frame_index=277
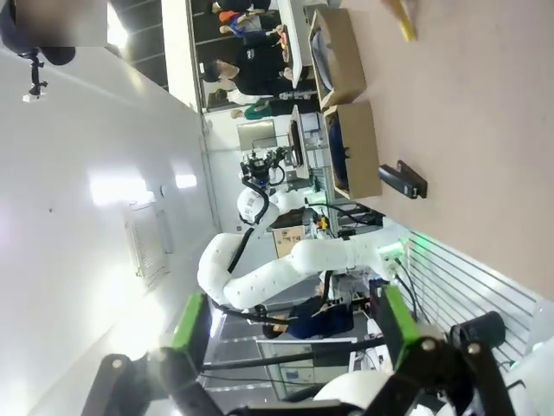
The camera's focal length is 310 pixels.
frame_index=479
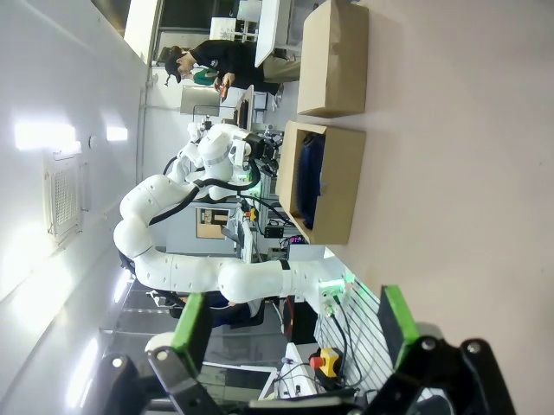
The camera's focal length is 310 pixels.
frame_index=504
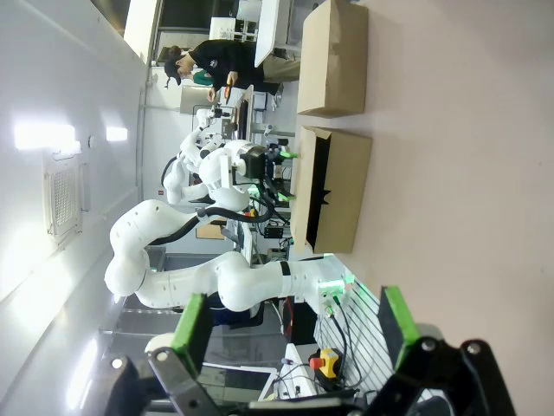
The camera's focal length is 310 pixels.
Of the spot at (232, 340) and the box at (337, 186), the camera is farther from the spot at (232, 340).
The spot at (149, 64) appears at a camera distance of 16 ft.
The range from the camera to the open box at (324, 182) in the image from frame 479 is 2 ft.
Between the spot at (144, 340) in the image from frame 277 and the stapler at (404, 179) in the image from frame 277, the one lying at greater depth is the spot at (144, 340) in the image from frame 277.
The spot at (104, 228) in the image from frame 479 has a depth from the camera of 12 ft.
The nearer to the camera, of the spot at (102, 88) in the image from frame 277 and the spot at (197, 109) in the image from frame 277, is the spot at (102, 88) in the image from frame 277.
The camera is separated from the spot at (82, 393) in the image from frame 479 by 8 ft.
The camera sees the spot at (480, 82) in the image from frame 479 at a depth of 1 ft.
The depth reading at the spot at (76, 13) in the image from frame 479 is 7 ft.
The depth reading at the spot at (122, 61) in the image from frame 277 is 10 ft.
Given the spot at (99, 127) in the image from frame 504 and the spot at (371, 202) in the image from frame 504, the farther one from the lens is the spot at (99, 127) in the image from frame 504.
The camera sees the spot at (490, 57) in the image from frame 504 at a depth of 1 ft.
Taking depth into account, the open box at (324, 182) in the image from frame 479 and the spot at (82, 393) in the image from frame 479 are 11 ft apart.
